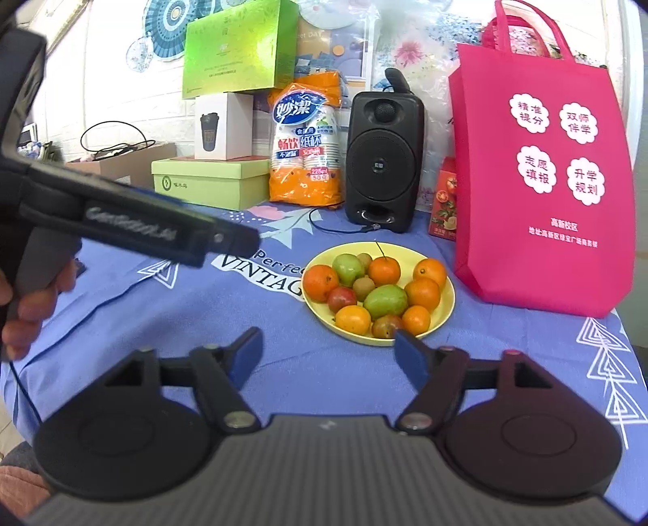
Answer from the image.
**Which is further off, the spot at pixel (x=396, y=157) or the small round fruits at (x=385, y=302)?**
The spot at pixel (x=396, y=157)

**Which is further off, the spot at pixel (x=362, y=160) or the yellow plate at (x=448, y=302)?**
The spot at pixel (x=362, y=160)

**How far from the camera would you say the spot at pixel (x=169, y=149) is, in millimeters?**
Approximately 745 mm

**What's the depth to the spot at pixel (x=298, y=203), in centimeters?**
Approximately 58.1 cm

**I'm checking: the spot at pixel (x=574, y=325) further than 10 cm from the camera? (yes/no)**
Yes

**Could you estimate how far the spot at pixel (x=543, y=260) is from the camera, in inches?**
Approximately 12.6 in

